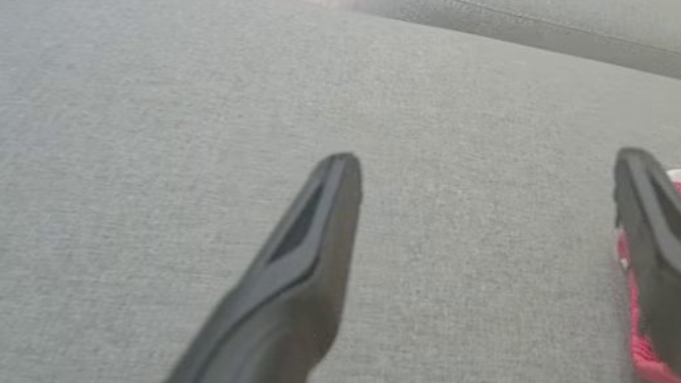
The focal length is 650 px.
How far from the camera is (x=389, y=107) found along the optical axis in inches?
14.48

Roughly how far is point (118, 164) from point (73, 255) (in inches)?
2.10

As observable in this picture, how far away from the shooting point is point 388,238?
0.943ft

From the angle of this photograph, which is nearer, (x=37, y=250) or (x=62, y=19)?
(x=37, y=250)

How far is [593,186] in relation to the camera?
0.33 m

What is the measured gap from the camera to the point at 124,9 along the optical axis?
433 mm

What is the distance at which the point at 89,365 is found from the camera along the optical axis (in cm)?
23.5

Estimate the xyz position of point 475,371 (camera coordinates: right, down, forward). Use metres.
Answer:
(0.051, 0.067, 0.244)

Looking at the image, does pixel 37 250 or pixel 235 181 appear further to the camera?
pixel 235 181

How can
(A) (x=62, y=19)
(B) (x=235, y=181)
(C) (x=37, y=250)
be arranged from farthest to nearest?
(A) (x=62, y=19) → (B) (x=235, y=181) → (C) (x=37, y=250)

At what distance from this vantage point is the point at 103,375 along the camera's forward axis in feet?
0.77

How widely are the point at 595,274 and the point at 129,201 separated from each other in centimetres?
20.3

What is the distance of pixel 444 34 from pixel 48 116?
0.28 meters

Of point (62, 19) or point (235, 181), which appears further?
point (62, 19)

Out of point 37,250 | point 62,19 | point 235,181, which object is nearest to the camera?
point 37,250

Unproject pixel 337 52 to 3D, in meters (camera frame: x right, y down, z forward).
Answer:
(-0.002, -0.090, 0.421)

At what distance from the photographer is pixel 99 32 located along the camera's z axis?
404 millimetres

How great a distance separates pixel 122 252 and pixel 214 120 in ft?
0.30

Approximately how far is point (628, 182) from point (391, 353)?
16.8cm

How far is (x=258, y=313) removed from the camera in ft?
0.26

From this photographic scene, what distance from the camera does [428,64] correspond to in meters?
0.42

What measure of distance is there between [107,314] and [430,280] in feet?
0.39

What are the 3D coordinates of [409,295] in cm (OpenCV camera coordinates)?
(2.8, 4.1, 26.6)
